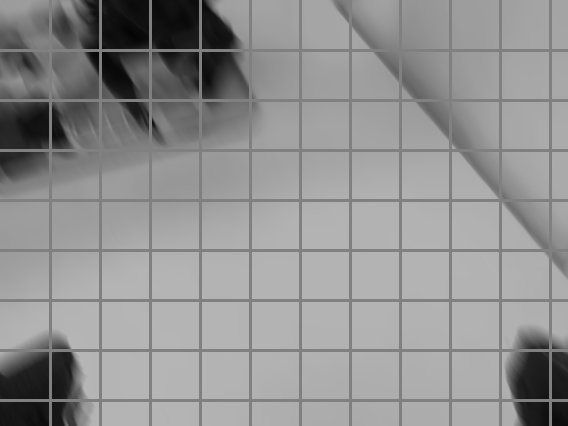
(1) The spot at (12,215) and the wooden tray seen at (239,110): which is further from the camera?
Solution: wooden tray seen at (239,110)
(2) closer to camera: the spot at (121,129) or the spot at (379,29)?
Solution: spot at (121,129)
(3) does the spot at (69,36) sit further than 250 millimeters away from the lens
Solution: Yep
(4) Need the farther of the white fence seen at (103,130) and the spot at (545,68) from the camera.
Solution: white fence seen at (103,130)
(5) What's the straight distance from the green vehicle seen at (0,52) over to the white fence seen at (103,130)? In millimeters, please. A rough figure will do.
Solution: 176
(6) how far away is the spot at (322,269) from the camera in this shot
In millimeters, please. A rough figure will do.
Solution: 387
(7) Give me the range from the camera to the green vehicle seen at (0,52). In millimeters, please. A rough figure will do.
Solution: 508
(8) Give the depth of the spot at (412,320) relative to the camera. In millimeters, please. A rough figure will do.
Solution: 361
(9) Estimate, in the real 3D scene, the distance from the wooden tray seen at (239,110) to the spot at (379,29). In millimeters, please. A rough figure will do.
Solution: 240
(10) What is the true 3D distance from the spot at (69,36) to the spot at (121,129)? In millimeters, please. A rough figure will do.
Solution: 210
